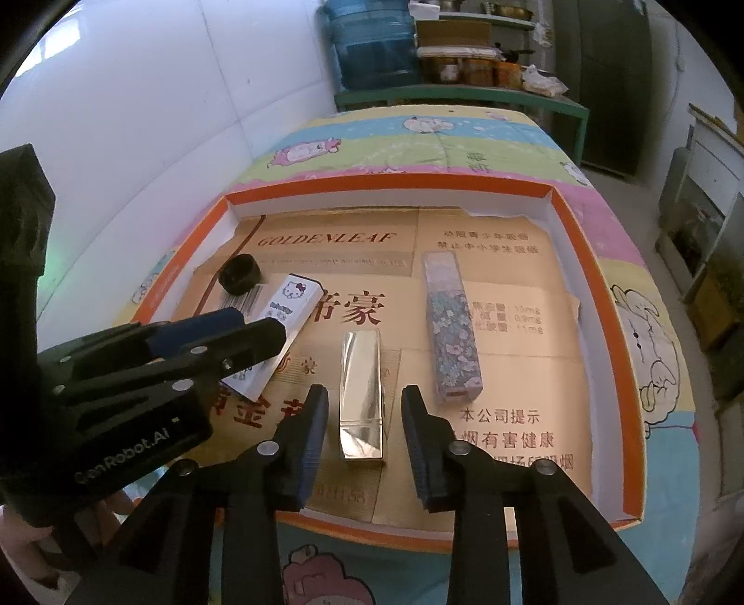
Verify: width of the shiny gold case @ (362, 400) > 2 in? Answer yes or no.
no
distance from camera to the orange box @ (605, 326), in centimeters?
11.2 cm
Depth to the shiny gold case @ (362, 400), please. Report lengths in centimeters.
11.6 cm
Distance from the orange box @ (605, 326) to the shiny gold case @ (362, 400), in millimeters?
130 mm
